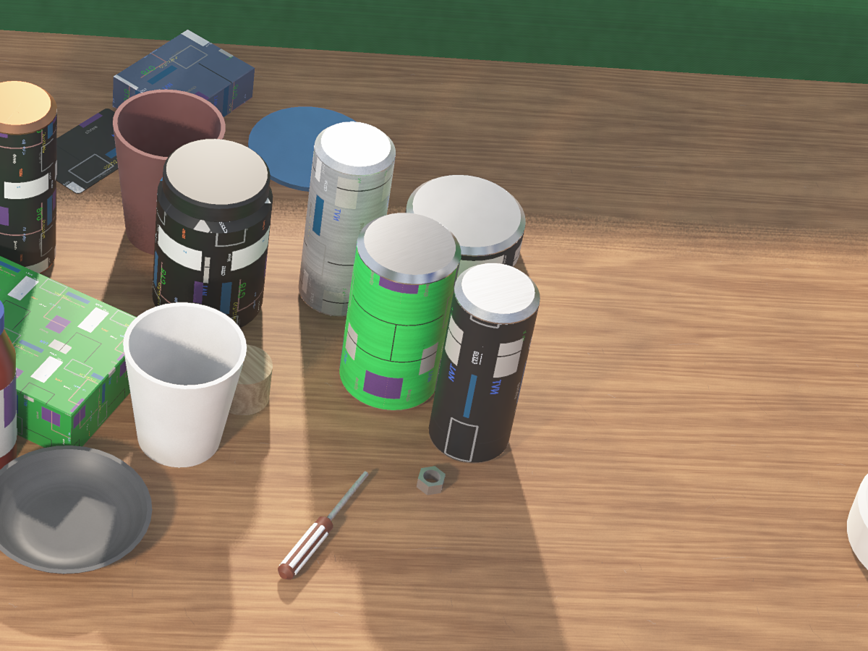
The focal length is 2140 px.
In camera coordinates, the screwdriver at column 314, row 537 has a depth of 1.31 m.
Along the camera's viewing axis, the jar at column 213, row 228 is 1.37 m out.
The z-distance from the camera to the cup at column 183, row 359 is 1.36 m.
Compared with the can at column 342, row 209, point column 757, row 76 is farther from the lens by 0.61 m.
